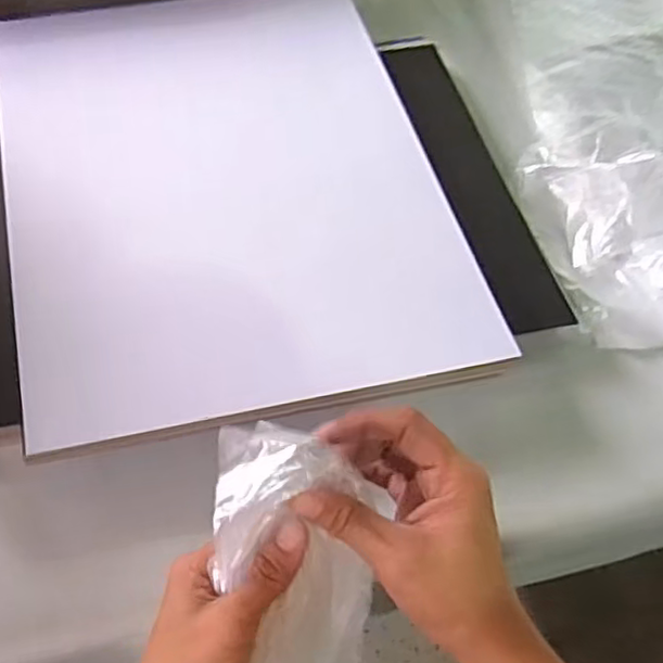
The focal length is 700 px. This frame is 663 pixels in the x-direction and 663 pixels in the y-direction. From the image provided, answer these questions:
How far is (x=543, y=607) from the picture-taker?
1412 mm

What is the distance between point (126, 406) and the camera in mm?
528

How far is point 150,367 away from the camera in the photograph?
554 millimetres

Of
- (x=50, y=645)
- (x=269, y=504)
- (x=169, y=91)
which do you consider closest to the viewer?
(x=269, y=504)

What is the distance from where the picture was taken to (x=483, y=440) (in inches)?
24.14

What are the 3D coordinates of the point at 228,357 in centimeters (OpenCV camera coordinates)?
(-9.0, 2.5, 57.4)

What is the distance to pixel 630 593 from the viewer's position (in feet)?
4.395

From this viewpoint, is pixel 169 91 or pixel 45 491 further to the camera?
pixel 169 91

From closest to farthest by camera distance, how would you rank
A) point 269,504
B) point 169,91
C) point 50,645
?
point 269,504 → point 50,645 → point 169,91

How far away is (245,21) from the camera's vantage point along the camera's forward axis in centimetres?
78.8

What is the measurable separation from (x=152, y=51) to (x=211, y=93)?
0.086 m

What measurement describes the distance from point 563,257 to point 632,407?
0.156m

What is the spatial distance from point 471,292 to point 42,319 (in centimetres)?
34.7

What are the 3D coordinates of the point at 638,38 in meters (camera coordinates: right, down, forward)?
(0.323, -0.308, 0.857)

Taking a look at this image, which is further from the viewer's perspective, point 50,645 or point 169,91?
point 169,91

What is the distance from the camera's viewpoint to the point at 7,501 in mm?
503

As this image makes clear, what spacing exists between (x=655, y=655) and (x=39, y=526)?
1.243 m

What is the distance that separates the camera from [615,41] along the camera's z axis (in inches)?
33.84

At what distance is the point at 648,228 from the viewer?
69.1cm

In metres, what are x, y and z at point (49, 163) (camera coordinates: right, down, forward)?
(-0.264, -0.150, 0.638)

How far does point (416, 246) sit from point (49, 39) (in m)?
0.443

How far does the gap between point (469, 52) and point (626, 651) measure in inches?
43.87
